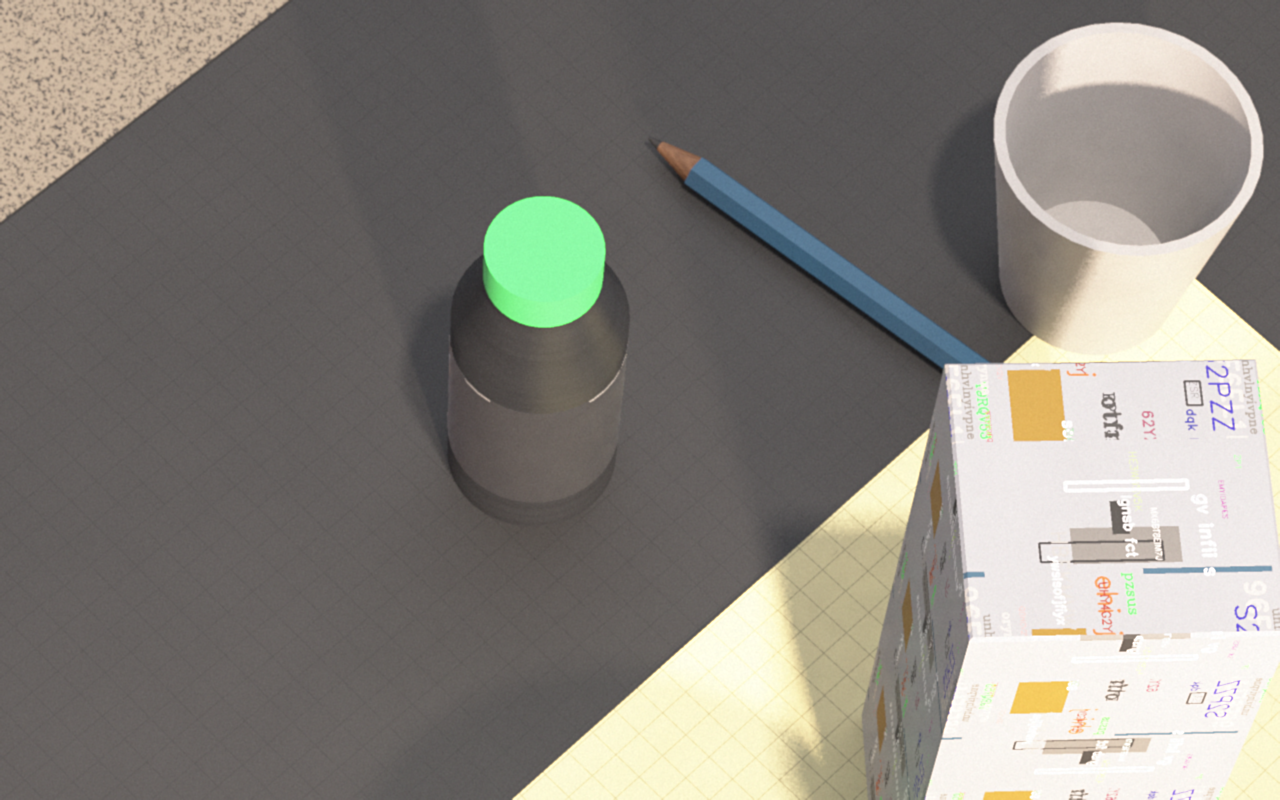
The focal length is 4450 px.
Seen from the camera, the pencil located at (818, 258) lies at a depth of 1.22 metres.
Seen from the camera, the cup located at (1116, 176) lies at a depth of 1.23 metres.
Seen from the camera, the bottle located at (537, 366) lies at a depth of 1.12 metres.
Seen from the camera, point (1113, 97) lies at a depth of 1.21 metres.
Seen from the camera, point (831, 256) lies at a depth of 1.22 metres.
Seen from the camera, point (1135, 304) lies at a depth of 1.19 metres.
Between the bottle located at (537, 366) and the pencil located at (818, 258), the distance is 0.13 metres.
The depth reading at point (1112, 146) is 1.22 metres.
